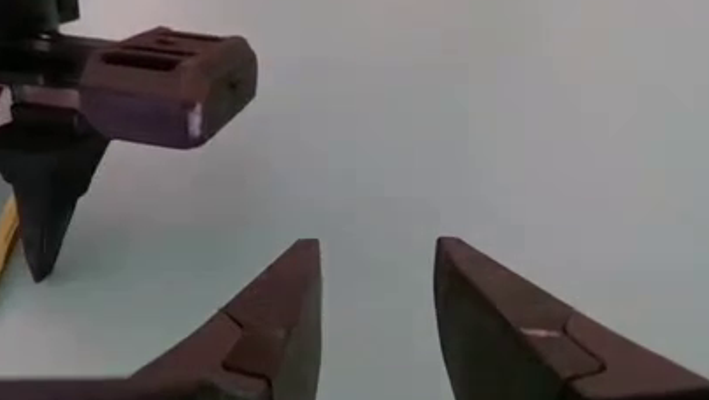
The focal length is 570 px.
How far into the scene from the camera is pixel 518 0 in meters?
0.246

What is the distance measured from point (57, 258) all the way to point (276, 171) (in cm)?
8.9

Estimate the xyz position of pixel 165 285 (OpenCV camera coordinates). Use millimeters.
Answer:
(-68, 31, 203)

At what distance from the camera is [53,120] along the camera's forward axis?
0.587ft

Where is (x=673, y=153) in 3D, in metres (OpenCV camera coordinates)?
(0.104, -0.015, 0.190)

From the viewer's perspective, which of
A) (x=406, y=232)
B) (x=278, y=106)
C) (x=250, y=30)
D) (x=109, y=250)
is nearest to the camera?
(x=406, y=232)

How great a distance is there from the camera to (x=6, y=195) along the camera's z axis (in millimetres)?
241

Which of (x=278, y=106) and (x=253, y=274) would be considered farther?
(x=278, y=106)

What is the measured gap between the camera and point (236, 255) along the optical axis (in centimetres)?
20.4

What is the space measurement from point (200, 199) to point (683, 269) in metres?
0.165

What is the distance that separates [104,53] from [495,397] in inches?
5.63

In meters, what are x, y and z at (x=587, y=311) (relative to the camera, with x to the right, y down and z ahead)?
(0.066, 0.032, 0.168)

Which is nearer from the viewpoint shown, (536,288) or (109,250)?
(536,288)

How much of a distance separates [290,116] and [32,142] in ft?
0.325

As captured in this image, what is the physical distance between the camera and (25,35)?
0.166m

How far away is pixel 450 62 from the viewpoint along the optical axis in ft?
0.770

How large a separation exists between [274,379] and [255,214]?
155 mm

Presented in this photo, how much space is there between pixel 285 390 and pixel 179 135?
0.100 m

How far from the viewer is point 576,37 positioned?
22.7 cm

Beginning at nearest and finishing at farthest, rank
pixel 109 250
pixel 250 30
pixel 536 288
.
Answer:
pixel 536 288
pixel 109 250
pixel 250 30

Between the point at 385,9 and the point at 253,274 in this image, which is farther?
the point at 385,9

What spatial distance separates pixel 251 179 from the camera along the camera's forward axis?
222mm

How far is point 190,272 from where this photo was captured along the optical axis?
20.4cm
